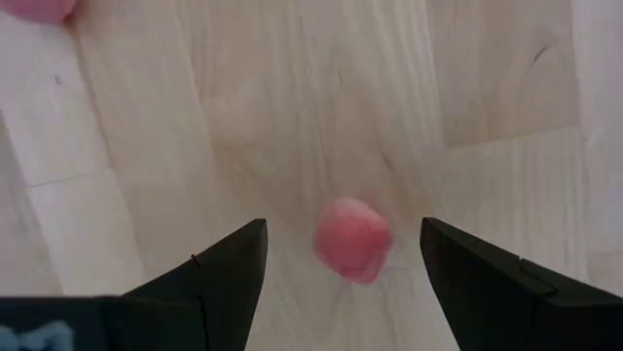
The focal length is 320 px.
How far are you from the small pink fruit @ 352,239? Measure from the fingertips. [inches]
Approximately 0.2 in.

